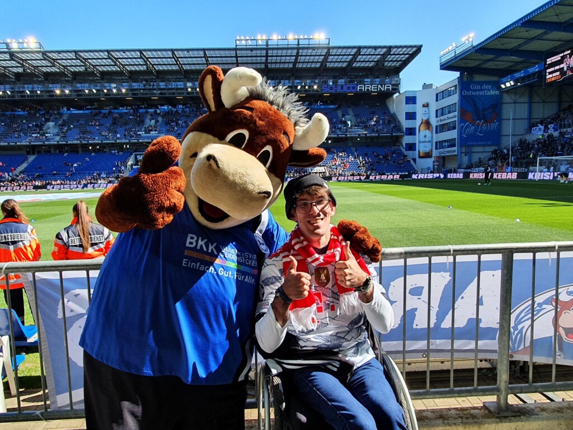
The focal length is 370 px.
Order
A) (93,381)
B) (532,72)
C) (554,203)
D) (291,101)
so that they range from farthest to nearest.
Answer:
(532,72) > (554,203) > (291,101) > (93,381)

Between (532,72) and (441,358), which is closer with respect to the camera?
(441,358)

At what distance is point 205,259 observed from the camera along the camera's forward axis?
167cm

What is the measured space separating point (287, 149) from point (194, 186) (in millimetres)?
513

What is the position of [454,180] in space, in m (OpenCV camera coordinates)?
(16.66, -3.48, 36.84)

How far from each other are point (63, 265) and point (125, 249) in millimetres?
1069

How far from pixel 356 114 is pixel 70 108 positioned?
145 ft

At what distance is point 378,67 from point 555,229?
162 ft

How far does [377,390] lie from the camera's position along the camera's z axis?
6.00 feet

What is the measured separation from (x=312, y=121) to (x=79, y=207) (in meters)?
4.03

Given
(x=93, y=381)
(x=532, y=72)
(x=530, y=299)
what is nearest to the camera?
(x=93, y=381)

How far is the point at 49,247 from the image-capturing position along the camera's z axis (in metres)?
9.28

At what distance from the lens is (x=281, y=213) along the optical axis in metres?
14.1

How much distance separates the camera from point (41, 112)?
55.6m

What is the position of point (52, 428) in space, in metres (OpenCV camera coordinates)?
(-1.67, 1.53, 2.65)

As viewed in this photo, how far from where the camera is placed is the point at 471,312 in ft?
10.5

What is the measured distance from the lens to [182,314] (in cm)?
160

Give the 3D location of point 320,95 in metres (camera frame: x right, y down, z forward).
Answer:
(5.19, -18.01, 55.88)

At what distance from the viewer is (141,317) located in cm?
159

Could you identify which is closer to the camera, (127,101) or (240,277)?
(240,277)

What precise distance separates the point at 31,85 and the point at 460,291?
6267 cm

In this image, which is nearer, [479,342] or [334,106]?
[479,342]

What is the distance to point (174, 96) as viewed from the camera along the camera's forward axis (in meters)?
53.0
